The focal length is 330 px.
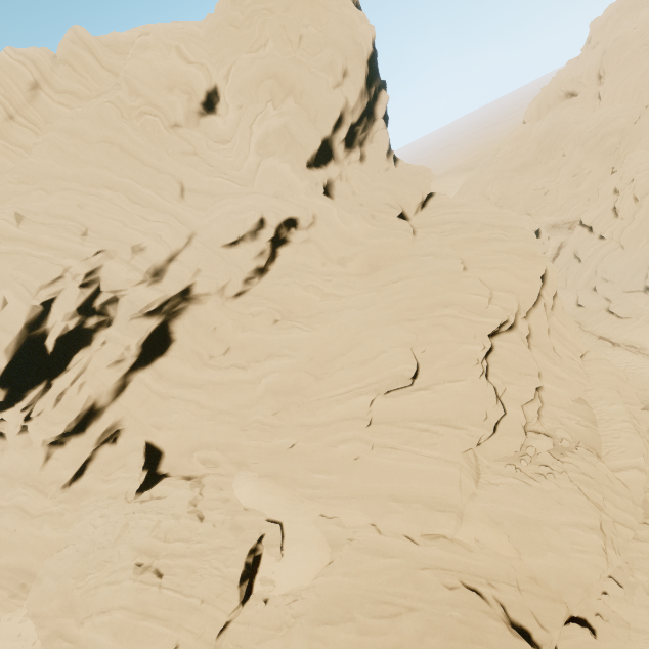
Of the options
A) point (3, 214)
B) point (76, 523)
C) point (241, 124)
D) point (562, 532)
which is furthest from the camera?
point (241, 124)

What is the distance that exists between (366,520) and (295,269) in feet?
54.5

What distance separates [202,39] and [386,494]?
3459 cm

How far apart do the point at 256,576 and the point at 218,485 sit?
587cm

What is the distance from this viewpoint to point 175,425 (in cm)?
2210

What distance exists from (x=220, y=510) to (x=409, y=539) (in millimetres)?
10511

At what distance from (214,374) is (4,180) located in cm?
1965

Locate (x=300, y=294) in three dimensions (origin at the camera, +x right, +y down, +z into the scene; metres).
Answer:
(-1.75, -2.20, 23.81)

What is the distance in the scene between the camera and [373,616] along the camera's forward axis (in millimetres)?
14033

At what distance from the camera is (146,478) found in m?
22.7

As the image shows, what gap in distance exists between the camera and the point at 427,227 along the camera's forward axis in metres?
26.1

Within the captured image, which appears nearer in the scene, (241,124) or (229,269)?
(229,269)

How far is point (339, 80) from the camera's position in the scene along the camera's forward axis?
77.0 feet

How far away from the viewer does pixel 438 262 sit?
73.8 feet

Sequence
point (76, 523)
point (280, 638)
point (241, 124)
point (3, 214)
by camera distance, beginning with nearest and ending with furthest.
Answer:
point (280, 638), point (3, 214), point (76, 523), point (241, 124)

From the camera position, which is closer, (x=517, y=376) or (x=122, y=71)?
(x=517, y=376)

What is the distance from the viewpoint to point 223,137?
2587cm

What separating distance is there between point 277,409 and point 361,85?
24134mm

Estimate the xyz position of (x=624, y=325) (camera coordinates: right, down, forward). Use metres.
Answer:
(31.96, 0.05, 34.84)

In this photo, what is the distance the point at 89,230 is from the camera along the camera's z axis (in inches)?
803

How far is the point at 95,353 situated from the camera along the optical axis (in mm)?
20959

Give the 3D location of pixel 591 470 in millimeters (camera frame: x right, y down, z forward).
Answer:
(15429, 8437, 18981)

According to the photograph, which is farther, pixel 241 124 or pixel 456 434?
pixel 241 124
